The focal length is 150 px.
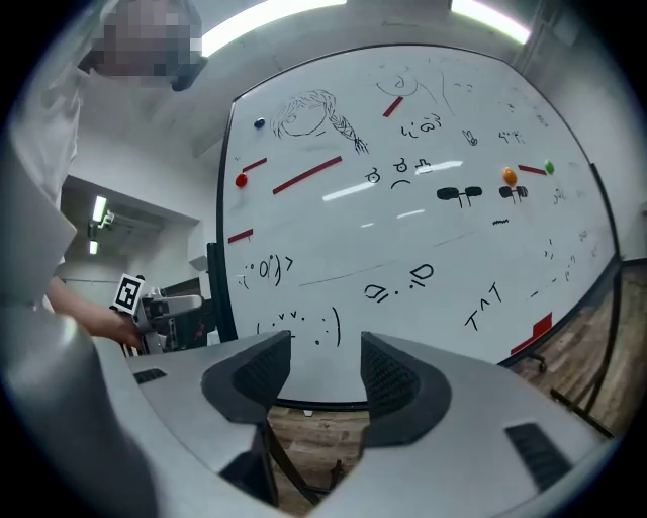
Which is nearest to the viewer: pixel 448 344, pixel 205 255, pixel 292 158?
pixel 448 344

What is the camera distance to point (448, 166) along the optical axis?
17.9cm

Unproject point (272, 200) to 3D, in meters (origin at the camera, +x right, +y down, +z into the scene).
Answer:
(-0.092, -0.100, 0.248)

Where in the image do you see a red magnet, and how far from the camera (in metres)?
(242,180), 0.270 metres

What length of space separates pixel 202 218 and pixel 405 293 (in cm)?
252.5

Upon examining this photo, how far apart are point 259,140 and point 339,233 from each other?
0.963 ft

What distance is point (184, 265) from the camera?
2.145m

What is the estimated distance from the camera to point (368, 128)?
217 millimetres

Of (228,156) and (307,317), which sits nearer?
(307,317)

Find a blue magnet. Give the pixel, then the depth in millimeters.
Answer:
(259, 122), 285 millimeters

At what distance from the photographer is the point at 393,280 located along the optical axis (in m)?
0.189

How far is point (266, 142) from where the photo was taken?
0.895ft

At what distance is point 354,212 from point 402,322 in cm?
16.2

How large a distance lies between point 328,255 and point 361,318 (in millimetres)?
97

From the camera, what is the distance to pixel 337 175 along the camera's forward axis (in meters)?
0.222

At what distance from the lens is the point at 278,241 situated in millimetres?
237

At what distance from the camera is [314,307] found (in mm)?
212

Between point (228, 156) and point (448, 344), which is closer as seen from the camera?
point (448, 344)

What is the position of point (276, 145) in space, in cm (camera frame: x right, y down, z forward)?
(-10.0, -23.0, 26.3)
